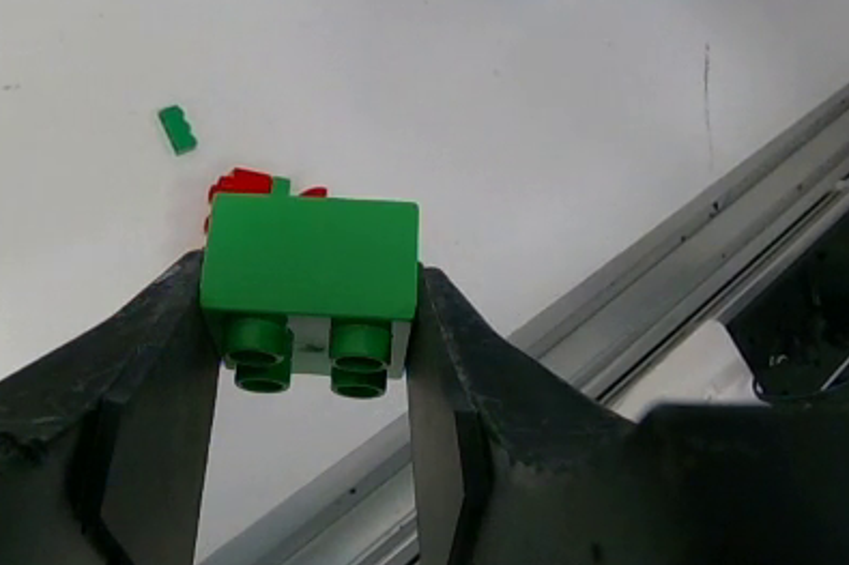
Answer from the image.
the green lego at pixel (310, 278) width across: 3.2 cm
